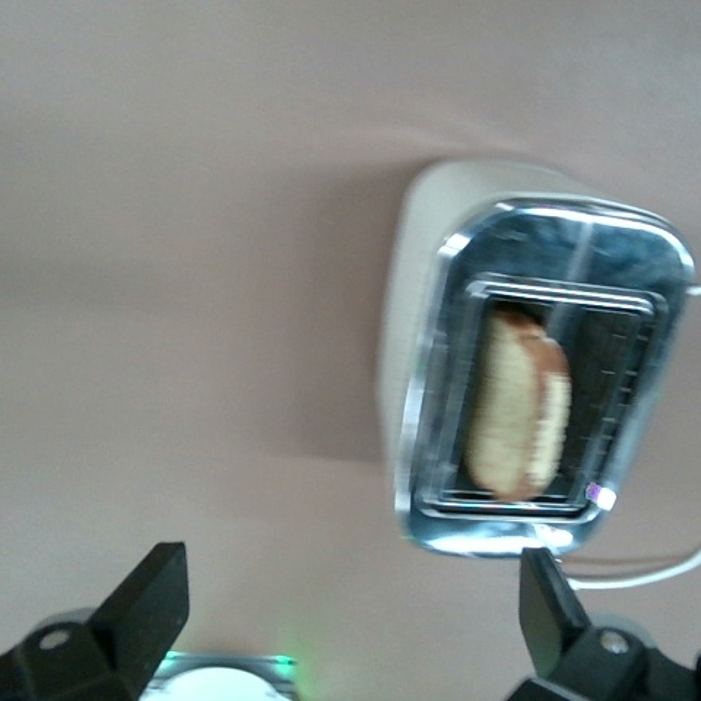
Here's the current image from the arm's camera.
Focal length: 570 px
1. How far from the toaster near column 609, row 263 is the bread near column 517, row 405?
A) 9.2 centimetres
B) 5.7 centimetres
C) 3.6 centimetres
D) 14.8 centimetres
A
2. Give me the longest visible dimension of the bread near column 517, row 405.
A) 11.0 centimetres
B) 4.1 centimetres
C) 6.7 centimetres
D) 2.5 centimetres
A
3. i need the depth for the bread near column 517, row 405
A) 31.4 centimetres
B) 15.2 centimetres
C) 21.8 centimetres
A
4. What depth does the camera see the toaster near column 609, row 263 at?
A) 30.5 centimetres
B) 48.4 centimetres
A
